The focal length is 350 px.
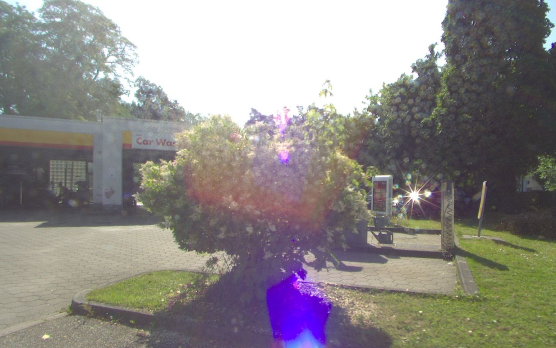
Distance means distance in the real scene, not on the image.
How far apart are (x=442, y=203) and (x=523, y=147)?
7.78 metres

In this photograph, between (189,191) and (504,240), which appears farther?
(504,240)

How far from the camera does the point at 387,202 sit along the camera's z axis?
12845 millimetres

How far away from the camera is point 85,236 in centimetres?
1014

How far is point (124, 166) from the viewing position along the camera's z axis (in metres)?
19.0

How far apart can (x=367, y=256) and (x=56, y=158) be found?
25846 mm

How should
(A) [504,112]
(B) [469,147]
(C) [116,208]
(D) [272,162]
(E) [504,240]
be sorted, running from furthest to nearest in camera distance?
(C) [116,208]
(B) [469,147]
(A) [504,112]
(E) [504,240]
(D) [272,162]

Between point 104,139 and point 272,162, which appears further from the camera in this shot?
point 104,139

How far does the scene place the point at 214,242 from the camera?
3699 mm

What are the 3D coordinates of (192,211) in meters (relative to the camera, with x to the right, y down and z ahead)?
(-0.91, 0.38, 3.76)

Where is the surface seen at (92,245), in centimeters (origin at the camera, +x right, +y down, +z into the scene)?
(-466, 172, 889)

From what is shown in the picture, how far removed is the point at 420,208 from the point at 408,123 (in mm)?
5156

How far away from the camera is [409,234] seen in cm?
1076

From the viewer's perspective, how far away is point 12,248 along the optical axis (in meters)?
8.39

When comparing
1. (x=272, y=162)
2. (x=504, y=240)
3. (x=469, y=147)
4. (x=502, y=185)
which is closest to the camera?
(x=272, y=162)

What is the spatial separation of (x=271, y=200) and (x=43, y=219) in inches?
539

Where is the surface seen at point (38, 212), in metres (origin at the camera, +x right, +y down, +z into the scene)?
(-10.97, 1.70, 16.35)

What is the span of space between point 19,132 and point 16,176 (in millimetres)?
3907

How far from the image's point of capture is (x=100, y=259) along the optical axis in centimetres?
735

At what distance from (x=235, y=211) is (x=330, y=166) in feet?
3.51

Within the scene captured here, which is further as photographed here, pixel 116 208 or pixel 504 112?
pixel 116 208

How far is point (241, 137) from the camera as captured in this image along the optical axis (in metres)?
4.70

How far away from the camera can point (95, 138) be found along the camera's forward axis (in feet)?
62.5
